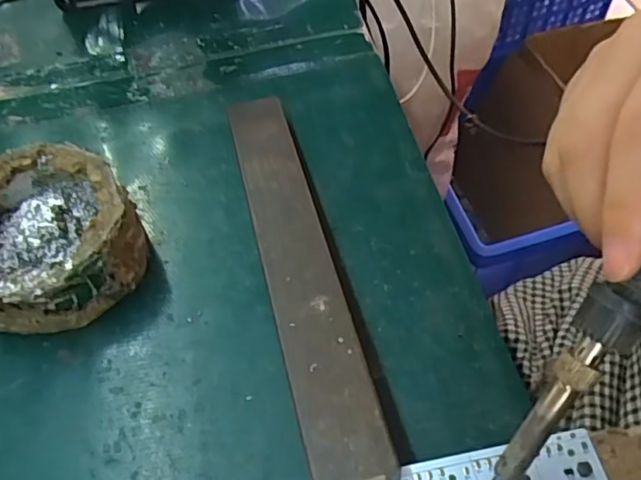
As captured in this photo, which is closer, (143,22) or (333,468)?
(333,468)

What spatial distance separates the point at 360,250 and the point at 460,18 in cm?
53.0

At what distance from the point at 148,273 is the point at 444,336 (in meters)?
0.141

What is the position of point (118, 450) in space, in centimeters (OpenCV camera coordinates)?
(-8.1, 8.5, 23.4)

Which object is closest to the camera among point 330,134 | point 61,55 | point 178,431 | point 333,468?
point 333,468

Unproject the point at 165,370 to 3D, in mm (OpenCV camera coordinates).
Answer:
(-67, 57, 253)

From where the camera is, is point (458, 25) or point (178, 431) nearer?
point (178, 431)

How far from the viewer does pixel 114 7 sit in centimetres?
40.3

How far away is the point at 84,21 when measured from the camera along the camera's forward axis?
1.321 ft

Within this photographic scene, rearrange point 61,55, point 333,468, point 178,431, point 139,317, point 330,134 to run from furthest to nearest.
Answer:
point 61,55
point 330,134
point 139,317
point 178,431
point 333,468

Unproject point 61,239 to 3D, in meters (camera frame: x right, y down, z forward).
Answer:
(-0.119, 0.000, 0.266)

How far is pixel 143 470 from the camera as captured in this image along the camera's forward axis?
0.752 ft

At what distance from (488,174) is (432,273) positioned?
30.87 inches

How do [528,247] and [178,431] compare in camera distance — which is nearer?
[178,431]

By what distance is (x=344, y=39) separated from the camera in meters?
0.369

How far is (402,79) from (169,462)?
23.51 inches

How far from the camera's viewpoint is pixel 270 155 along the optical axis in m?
0.293

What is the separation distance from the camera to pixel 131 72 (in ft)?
1.198

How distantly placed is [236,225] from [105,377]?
0.311 ft

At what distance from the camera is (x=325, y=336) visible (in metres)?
0.225

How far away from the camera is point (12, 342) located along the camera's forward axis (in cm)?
26.3

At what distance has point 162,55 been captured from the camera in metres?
0.369

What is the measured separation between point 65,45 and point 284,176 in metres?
0.203
